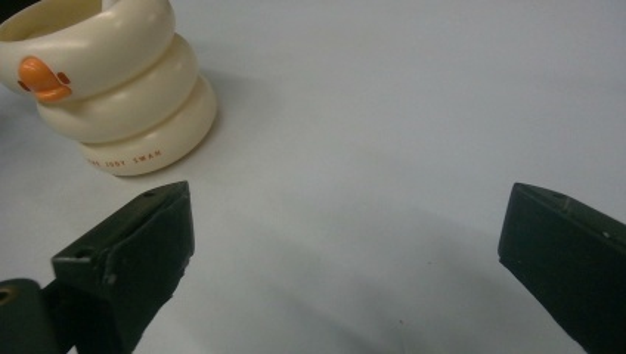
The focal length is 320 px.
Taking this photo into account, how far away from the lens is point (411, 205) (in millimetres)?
170

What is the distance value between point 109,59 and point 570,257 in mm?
200

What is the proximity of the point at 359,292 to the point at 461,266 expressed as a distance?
0.05m

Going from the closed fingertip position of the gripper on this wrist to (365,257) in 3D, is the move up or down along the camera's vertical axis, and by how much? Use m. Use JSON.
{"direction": "down", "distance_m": 0.033}

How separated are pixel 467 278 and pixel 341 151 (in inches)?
3.98

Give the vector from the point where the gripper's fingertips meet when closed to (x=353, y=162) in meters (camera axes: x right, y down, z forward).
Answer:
(0.016, -0.015, 0.085)

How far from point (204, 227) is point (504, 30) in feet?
0.89

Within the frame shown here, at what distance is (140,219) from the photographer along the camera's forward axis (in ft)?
0.23

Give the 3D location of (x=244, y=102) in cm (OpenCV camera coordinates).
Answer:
(-5.5, -6.0, 26.0)

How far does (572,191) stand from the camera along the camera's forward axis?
0.16 metres

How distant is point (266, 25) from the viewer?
341 mm

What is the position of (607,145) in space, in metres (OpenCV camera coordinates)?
(0.158, -0.017, 0.170)

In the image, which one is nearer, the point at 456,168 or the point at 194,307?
the point at 194,307

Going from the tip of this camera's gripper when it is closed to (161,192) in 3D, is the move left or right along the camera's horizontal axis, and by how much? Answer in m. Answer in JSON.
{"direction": "left", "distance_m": 0.047}

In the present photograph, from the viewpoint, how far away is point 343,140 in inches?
8.28

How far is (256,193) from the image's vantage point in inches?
7.71

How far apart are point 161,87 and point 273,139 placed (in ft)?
0.25

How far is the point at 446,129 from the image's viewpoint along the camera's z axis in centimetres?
20.0

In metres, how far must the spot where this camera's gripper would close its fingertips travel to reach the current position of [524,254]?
0.06

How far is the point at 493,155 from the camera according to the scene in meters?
0.18

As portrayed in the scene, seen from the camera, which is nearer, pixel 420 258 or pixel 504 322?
pixel 504 322

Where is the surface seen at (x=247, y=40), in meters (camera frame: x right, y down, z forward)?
(-0.067, -0.140, 0.328)

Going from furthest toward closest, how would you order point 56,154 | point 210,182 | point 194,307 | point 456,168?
point 56,154 > point 210,182 > point 456,168 > point 194,307

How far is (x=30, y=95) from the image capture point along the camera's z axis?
16.5cm

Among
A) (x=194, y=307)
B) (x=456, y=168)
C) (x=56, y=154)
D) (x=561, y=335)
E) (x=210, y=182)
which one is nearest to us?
(x=561, y=335)

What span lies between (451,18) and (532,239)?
0.27m

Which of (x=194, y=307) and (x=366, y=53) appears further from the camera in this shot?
(x=366, y=53)
